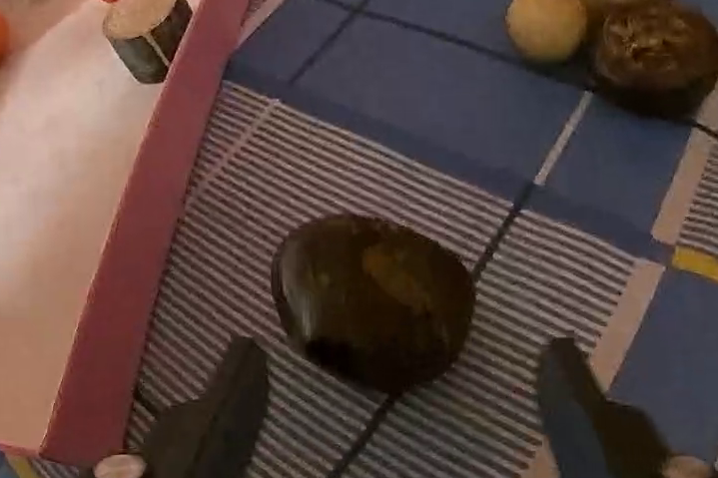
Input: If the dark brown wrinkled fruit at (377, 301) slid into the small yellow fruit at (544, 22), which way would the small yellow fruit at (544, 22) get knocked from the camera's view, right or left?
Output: right
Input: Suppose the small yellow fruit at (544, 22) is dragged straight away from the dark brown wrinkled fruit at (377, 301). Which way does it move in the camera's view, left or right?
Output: right
